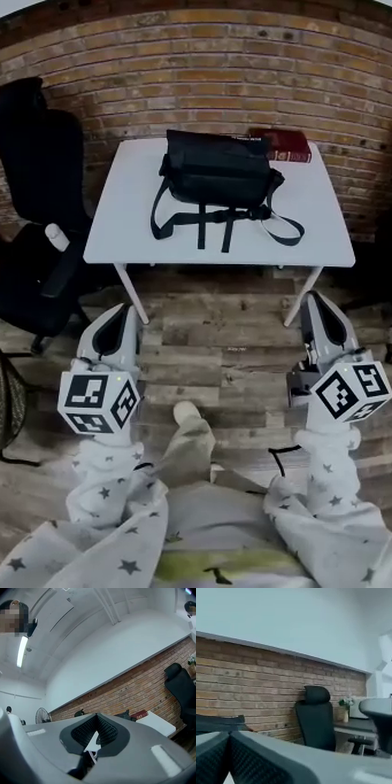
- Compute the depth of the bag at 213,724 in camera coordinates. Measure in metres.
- I'd say 0.54 m.
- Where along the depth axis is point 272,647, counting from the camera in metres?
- Somewhere near 1.07 m.
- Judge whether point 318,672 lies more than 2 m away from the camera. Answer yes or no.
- No.
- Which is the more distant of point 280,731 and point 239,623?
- I think point 280,731.
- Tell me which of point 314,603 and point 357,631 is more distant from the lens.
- point 357,631
